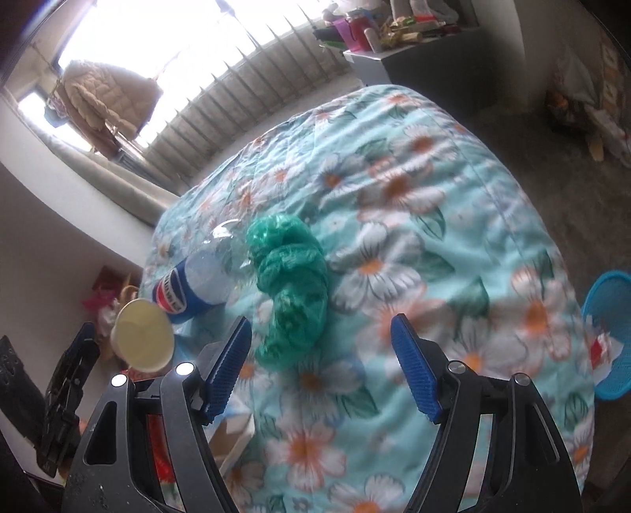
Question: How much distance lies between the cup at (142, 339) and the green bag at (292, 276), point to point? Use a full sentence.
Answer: Measured point to point, the cup at (142, 339) and the green bag at (292, 276) are 17.5 centimeters apart.

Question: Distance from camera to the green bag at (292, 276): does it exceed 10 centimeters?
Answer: yes

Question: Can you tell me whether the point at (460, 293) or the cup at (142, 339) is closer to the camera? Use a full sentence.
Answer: Of the point at (460, 293) and the cup at (142, 339), the camera is closer to the point at (460, 293).

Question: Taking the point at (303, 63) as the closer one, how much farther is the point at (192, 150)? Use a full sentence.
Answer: The camera's distance to the point at (192, 150) is greater than its distance to the point at (303, 63) by 41.6 centimeters.

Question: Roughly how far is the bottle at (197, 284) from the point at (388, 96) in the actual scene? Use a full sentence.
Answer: The segment joining the bottle at (197, 284) and the point at (388, 96) has a length of 31.6 centimeters.

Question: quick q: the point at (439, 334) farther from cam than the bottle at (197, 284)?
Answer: no

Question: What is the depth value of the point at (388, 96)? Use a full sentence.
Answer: The point at (388, 96) is at a depth of 25.7 centimeters.

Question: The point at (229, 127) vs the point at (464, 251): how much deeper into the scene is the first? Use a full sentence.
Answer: Subtracting the depth of the point at (464, 251) from that of the point at (229, 127) gives 169.7 centimeters.

